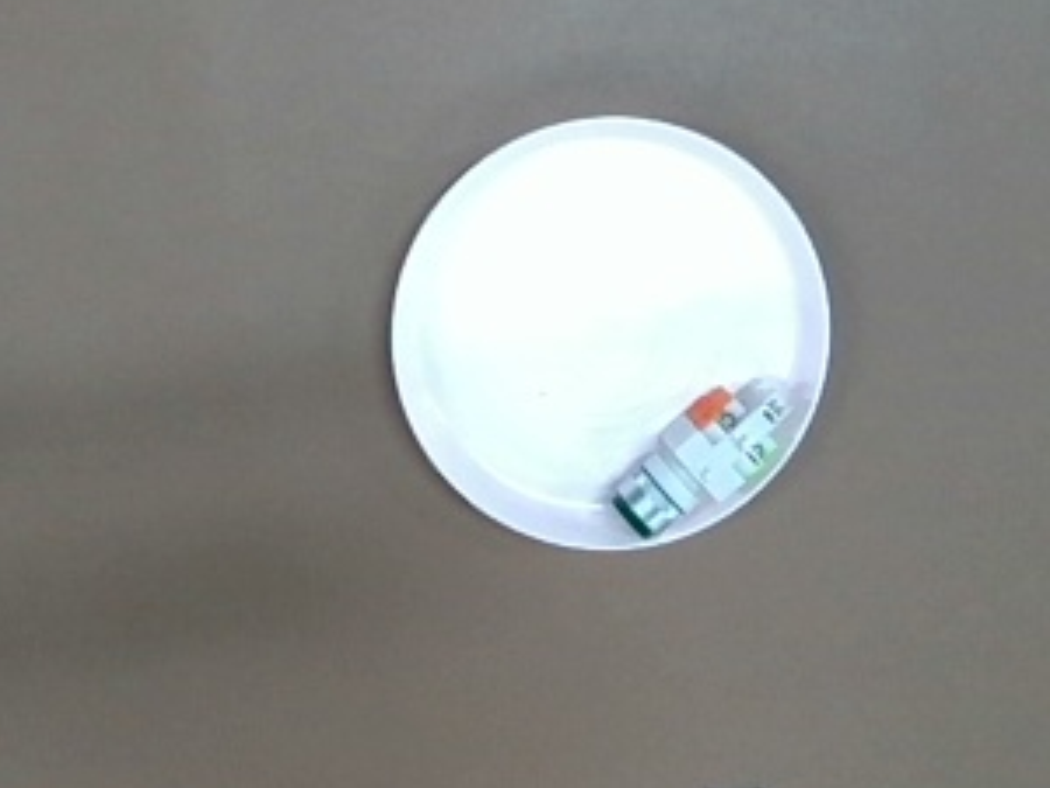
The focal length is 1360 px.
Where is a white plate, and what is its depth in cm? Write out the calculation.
Position in the image: (607, 271)
Edges: (393, 332), (827, 332)
Size in the image = 827 − 393 = 434 px
True size ≈ 18.3 cm
Distance = focal length × true size ÷ size in the image = 1360 × 18.3 ÷ 434 = 57.3 cm
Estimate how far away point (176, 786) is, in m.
0.621
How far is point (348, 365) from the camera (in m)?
0.593
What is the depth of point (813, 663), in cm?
60.3
